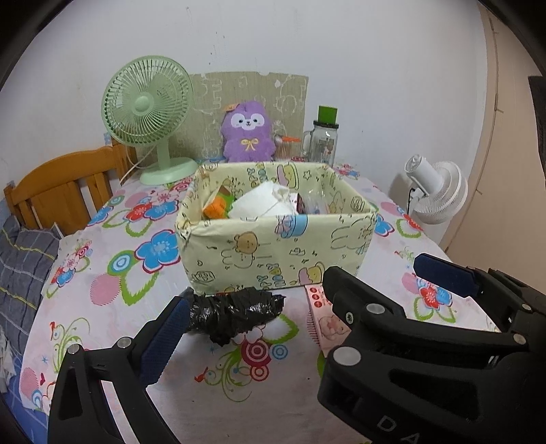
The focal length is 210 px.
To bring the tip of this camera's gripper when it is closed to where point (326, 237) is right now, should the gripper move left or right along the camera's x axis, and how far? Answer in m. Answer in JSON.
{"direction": "right", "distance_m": 0.048}

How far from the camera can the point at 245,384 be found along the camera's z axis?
15.1 centimetres

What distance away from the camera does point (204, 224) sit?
16.1 centimetres

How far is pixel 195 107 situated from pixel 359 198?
22.30 inches

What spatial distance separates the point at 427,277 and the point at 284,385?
0.483ft

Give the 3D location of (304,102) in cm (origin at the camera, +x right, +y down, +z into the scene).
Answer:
(9.2, -43.1, 56.2)

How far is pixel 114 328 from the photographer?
0.169m

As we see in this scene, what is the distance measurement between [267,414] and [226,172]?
29.1 centimetres

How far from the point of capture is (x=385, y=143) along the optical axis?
68.5cm

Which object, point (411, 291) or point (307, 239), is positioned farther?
point (411, 291)

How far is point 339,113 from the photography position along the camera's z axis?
1.957 ft

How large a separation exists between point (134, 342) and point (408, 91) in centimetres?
98.0

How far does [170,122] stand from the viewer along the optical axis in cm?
36.5

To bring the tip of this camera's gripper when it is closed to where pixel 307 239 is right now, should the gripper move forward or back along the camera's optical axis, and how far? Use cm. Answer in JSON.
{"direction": "forward", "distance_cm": 6.0}

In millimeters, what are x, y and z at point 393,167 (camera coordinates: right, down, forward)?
(503, -303, 757)

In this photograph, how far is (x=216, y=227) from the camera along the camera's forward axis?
0.164 metres

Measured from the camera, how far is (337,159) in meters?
0.691

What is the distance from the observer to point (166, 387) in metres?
0.135

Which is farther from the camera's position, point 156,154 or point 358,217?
point 156,154

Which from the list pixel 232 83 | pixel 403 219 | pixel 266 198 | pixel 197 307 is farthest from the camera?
pixel 232 83

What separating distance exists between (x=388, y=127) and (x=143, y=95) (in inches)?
31.52

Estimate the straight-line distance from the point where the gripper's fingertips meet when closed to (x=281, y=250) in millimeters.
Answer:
67

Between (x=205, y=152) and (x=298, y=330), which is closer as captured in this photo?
(x=298, y=330)

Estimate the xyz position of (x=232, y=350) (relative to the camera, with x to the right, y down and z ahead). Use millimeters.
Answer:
(-41, 106, 176)

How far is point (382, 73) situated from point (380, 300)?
829 mm

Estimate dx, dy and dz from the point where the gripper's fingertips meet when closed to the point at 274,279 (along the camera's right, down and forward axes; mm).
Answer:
(0, 8, 88)

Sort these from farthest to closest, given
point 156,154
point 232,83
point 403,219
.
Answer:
point 156,154, point 232,83, point 403,219
